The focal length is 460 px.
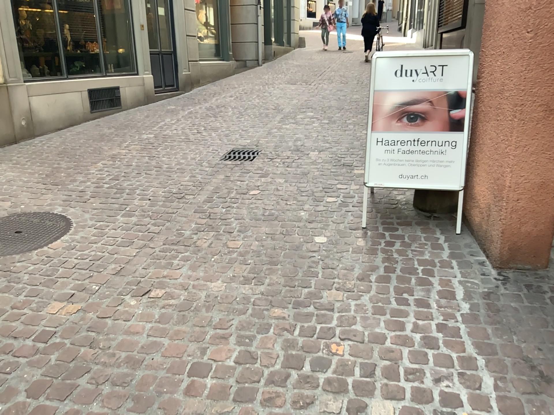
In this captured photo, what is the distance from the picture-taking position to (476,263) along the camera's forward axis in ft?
8.67

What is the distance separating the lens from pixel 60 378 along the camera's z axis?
1.99m

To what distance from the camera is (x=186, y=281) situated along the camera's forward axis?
266cm

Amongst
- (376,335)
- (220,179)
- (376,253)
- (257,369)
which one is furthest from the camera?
(220,179)

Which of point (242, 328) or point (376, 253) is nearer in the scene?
point (242, 328)

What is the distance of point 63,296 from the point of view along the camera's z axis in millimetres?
2574

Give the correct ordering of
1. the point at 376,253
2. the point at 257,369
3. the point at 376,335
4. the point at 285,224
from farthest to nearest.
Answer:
the point at 285,224 → the point at 376,253 → the point at 376,335 → the point at 257,369

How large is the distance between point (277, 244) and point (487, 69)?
1643 mm

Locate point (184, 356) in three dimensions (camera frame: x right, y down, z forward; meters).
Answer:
(-0.40, 0.67, 2.07)

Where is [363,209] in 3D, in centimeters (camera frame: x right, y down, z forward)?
(68, 1, 345)

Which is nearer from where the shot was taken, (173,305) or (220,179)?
(173,305)

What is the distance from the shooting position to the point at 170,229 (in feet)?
10.9

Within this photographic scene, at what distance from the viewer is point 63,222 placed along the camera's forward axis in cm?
346

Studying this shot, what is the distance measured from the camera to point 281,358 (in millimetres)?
2008

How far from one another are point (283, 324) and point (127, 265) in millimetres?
1153

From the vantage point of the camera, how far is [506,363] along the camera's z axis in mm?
1915

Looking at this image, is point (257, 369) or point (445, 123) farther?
point (445, 123)

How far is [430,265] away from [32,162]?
4100mm

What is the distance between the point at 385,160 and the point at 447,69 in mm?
684

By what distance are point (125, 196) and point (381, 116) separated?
7.24 feet

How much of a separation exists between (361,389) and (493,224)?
1.34 metres

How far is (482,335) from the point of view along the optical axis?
2082 mm

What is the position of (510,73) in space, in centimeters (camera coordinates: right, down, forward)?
(124, -70, 240)
